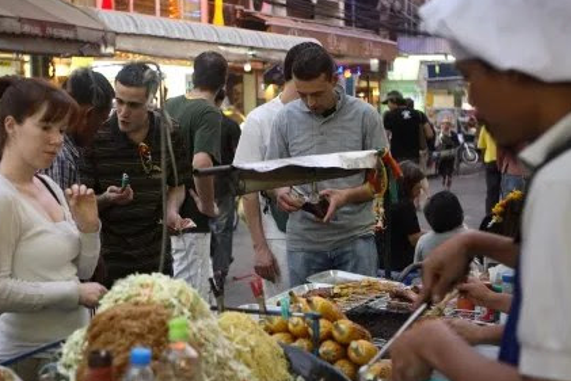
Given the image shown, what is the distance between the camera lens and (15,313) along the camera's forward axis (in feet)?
11.2

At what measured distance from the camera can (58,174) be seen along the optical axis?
188 inches

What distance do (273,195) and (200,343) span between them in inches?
119

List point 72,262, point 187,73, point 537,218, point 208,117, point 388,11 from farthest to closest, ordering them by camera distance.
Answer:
point 388,11 > point 187,73 > point 208,117 > point 72,262 > point 537,218

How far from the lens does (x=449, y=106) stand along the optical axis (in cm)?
3762

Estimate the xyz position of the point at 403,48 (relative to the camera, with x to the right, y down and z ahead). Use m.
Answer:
(4.92, -5.97, 35.57)

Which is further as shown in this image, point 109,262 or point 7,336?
point 109,262

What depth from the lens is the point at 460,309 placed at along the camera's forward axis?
4.46 m

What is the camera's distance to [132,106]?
5.07 meters

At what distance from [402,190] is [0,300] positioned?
5.03 m

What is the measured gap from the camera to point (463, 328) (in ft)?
9.38

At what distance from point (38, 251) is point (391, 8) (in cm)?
3076

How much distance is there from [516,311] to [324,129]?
356 cm

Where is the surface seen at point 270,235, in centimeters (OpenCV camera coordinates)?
(-12, 35, 643)

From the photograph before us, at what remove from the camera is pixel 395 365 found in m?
2.00

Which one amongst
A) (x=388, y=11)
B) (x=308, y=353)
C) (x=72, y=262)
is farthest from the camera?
(x=388, y=11)

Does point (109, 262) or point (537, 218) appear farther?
point (109, 262)

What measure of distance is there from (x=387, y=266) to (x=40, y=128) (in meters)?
2.99

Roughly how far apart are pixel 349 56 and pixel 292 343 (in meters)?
23.8

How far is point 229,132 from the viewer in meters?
6.89

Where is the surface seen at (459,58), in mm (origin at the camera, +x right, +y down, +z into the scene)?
(371, -282, 1829)

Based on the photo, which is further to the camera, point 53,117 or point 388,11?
point 388,11

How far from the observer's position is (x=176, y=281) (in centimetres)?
284
